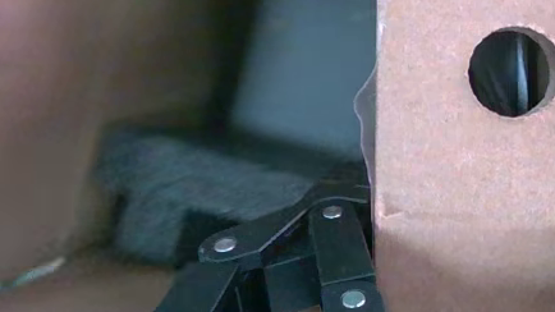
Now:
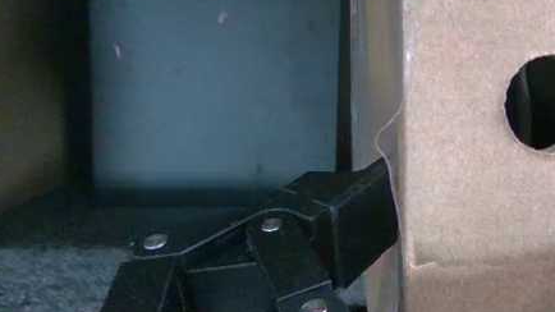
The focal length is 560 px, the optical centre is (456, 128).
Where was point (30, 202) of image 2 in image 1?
[183, 123]
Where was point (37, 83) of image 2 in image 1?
[214, 35]
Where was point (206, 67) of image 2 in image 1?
[338, 51]
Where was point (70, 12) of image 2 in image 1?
out of view
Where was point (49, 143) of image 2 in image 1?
[207, 83]
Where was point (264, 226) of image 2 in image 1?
on the gripper
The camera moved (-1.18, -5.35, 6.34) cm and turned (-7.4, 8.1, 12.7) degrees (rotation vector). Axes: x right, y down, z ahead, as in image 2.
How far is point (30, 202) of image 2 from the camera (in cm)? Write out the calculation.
Match in image 1: (183, 123)
Lens distortion: too large to triangulate
Estimated depth ≈ 36.5 cm
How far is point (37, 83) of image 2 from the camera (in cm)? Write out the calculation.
Match in image 1: (214, 35)
Lens distortion: small
Without the rotation = (214, 35) rotated by (7.4, -8.1, -12.7) degrees = (81, 20)
Parallax in y = 20 − 83 = -63 px
Pixels from centre = 20 − 128 = -108 px
Depth = (focal length × move down − pixels from centre × move ahead) / parallax = (560 × (-5.35) − (-108) × 6.34) / (-63) = (-2996 − (-684.72)) / (-63) = -2311.28 / (-63) = 36.7 cm
